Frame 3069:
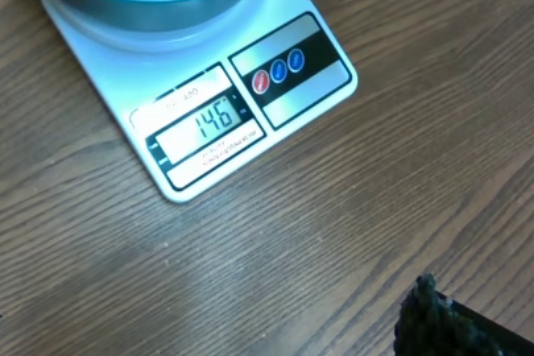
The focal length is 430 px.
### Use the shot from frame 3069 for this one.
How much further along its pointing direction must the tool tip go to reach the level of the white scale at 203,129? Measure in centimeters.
17.3

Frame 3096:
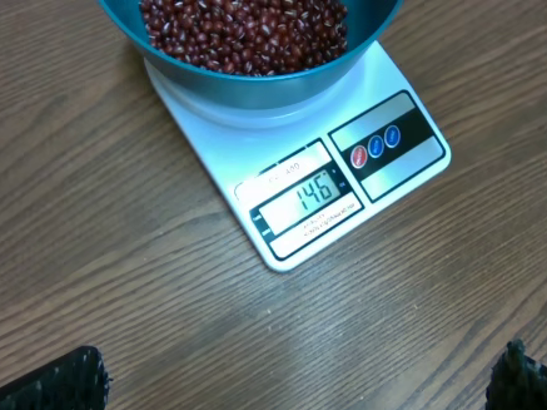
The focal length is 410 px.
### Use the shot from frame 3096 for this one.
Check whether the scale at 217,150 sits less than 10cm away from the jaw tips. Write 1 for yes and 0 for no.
0

